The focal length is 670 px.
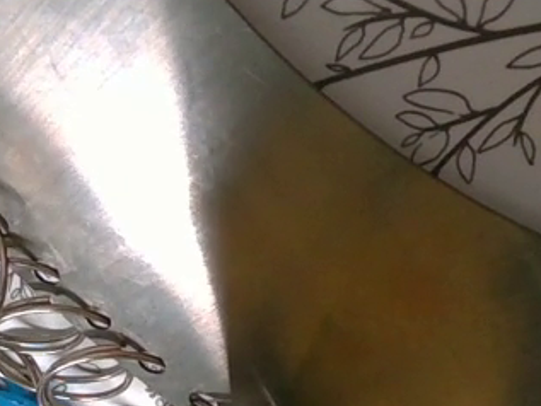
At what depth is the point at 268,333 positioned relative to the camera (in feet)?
0.293

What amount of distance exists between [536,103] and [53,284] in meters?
0.067

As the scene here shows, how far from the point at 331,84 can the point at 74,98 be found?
0.101 ft

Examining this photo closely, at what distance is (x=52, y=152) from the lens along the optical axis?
0.084 meters

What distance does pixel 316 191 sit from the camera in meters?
0.079

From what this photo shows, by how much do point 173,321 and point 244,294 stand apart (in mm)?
12

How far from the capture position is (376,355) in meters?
0.087

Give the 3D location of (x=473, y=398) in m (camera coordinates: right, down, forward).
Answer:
(0.026, 0.025, 0.086)

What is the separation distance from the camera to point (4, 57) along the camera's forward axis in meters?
0.079

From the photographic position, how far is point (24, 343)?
103 millimetres

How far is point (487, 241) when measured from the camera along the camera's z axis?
76 mm

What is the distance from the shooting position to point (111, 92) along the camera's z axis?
0.257ft

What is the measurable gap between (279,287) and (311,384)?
0.016 meters

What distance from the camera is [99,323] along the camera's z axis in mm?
97

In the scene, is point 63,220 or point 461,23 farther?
point 63,220

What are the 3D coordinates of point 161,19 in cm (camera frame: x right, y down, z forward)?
(-1.2, -2.0, 7.4)

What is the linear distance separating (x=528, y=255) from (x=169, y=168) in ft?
0.139

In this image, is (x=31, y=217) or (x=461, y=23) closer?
(x=461, y=23)

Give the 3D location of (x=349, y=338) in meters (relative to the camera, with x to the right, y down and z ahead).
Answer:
(0.010, 0.018, 0.087)

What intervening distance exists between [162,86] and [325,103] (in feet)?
0.061

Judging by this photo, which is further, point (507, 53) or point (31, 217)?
point (31, 217)
